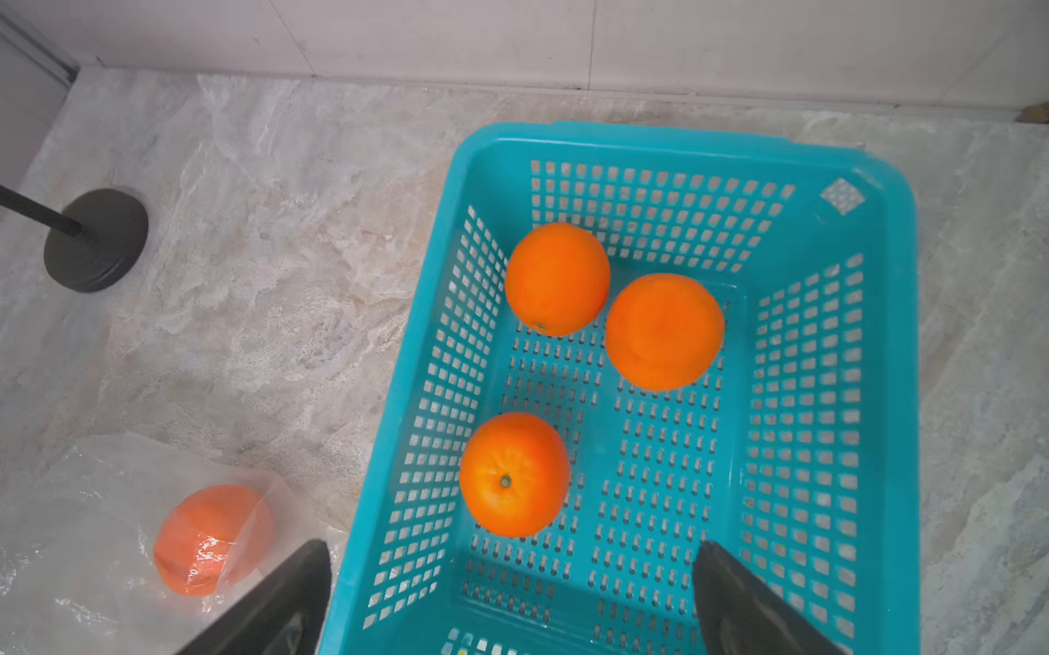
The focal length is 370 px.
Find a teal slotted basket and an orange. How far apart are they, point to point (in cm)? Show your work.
Teal slotted basket: at (766, 460), depth ~ 24.5 cm
Orange: at (515, 474), depth ~ 23.6 cm
Gap in the image plane ~ 16.8 cm
Depth gap = 24.5 - 23.6 = 0.9 cm
Distance = sqrt(gap in the image plane**2 + depth gap**2) = sqrt(16.8**2 + 0.9**2) = 16.8 cm
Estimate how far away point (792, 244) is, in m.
0.249
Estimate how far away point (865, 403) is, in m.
0.188
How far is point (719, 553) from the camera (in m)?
0.085
